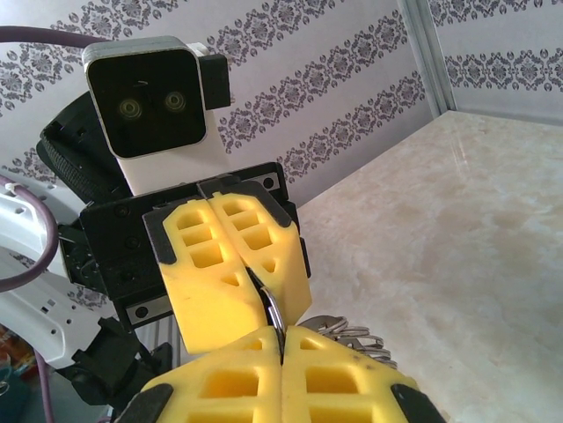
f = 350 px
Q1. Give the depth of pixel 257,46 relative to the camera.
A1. Roughly 66.3 cm.

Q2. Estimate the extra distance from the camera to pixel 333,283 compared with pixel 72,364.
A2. 11.4 cm.

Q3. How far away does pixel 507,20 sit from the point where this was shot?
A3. Looks like 56.0 cm.

